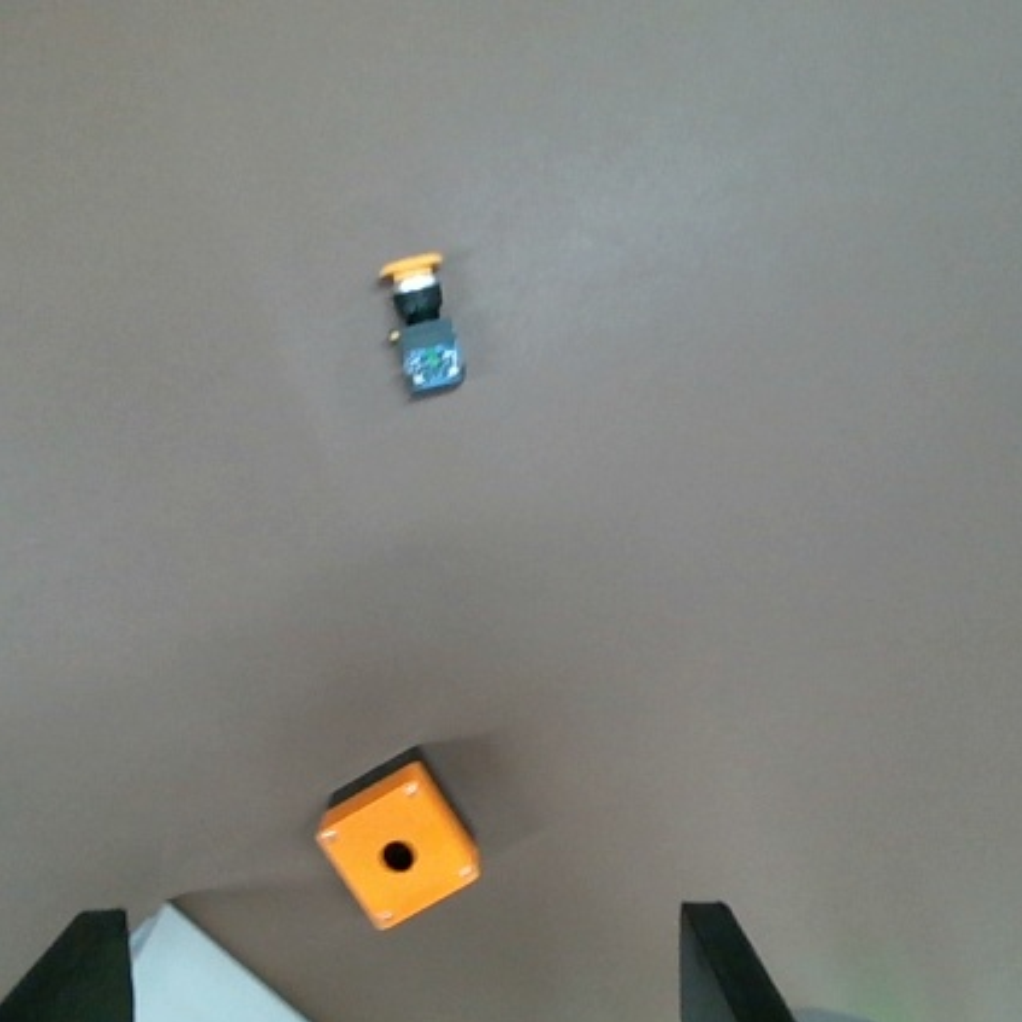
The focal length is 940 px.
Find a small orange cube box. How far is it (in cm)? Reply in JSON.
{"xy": [395, 839], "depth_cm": 57.8}
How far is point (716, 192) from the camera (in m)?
0.56
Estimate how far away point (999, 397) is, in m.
0.59
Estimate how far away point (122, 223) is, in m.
0.56
